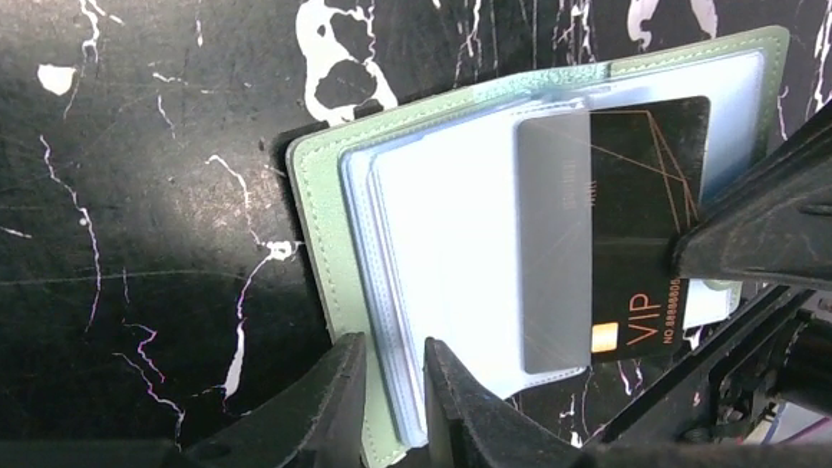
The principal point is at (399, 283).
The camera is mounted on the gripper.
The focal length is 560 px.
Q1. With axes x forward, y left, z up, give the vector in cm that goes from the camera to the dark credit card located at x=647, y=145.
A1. 15.9, -7.0, 3.9

